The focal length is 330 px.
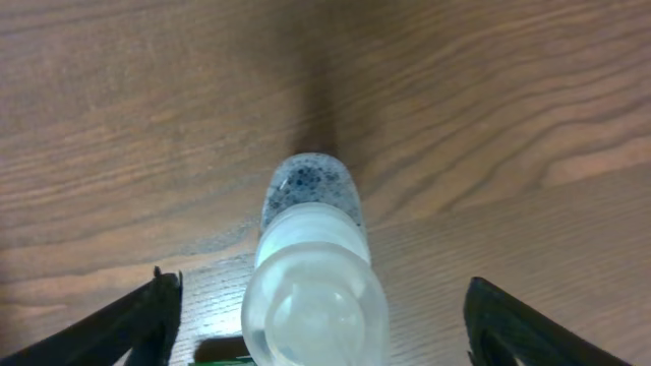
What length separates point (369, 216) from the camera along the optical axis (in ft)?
0.797

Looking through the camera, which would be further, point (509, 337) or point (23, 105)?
point (23, 105)

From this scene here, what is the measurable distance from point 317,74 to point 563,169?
0.195 meters

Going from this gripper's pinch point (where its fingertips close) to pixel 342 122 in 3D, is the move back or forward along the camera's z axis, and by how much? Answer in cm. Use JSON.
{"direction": "forward", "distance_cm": 14.3}

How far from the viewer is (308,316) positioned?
0.258 feet

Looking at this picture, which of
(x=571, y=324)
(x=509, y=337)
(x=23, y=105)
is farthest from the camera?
(x=571, y=324)

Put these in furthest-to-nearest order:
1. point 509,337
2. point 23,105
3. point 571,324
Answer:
point 571,324, point 23,105, point 509,337

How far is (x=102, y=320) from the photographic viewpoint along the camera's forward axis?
0.065 meters

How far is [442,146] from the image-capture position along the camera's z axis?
9.49 inches

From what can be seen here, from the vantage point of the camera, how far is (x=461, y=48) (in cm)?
23.7

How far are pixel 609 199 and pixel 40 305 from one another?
43.1 centimetres

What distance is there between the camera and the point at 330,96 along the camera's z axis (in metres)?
0.236

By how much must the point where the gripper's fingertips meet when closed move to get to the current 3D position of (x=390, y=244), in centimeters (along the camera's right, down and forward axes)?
(5.0, 1.2, 15.0)

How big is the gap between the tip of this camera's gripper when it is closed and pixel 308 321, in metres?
0.016

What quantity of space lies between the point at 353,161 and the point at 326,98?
1.94 inches

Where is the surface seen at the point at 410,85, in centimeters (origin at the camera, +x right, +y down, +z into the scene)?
(6.3, -6.9, 23.8)

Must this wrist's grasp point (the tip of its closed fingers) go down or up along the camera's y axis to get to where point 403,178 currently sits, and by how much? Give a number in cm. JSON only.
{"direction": "up", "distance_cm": 3.7}

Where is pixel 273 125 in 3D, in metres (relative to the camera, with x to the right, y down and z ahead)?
(-0.035, -0.040, 0.236)

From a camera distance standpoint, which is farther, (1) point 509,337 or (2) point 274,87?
(2) point 274,87

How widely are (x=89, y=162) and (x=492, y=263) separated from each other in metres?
0.305

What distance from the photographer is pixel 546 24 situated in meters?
0.238

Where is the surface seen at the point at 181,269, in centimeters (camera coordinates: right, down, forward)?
(-10.3, 6.5, 24.1)

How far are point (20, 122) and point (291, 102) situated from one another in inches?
7.52

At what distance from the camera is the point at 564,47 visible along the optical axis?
0.239m

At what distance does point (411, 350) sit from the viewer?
25.0 centimetres

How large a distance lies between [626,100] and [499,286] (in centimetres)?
16.7
